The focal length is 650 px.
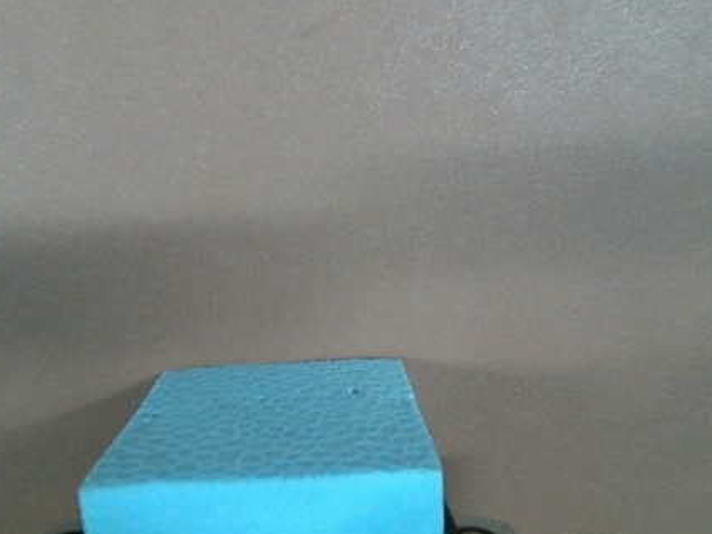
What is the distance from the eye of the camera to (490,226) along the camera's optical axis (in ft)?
0.522

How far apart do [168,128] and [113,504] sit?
0.085m

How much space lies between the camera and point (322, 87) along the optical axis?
0.150 m

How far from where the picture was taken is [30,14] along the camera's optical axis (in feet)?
0.466

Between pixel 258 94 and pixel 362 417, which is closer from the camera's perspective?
pixel 362 417

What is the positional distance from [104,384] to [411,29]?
0.371ft

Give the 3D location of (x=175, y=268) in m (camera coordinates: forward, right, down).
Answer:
(0.155, -0.044, 0.000)

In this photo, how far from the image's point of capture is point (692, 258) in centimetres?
16.5

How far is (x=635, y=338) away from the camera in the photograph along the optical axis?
16.7 cm

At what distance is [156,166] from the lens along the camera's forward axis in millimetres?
150

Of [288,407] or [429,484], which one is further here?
[288,407]

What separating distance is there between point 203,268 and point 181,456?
2.18 inches

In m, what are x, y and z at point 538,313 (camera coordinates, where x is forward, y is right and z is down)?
(0.164, 0.045, 0.012)

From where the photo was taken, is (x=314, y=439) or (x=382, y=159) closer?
(x=314, y=439)

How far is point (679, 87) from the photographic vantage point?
157mm

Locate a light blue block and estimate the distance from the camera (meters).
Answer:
[265, 464], 0.106 meters

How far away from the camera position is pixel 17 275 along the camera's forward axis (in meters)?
0.152

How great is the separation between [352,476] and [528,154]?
0.091 metres
